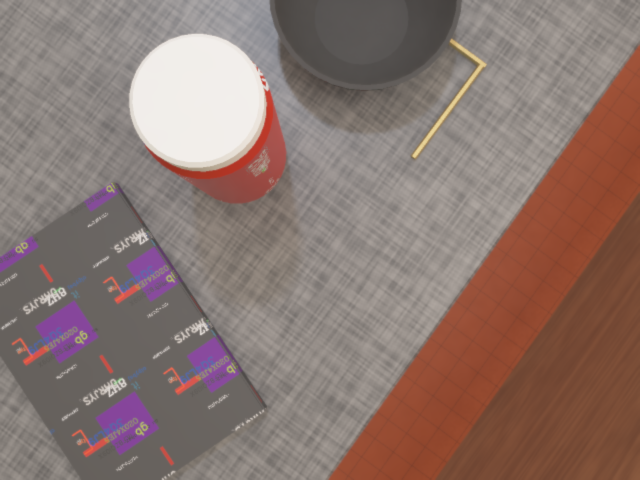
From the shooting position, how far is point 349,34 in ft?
1.37

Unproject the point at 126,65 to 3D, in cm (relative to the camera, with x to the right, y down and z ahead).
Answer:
(-12.6, -11.4, 42.2)

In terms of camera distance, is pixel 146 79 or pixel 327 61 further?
pixel 327 61

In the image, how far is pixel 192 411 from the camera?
1.319ft

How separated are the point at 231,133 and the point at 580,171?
37.85 inches

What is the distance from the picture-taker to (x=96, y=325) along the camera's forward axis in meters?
0.40

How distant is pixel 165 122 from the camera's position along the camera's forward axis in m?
0.28

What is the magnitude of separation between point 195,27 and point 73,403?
0.25m

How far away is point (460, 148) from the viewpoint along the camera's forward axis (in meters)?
0.42

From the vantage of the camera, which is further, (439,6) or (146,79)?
(439,6)

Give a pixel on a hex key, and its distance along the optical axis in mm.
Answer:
[455,98], 417 mm

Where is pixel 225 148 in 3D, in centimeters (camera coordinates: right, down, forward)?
(-4.0, -3.9, 27.5)

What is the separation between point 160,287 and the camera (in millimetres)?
405

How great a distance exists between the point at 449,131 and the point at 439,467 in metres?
0.81

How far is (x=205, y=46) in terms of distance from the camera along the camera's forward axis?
27.7 centimetres

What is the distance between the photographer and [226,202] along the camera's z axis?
16.47 inches

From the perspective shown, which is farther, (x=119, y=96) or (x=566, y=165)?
(x=566, y=165)

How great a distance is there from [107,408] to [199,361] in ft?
0.21
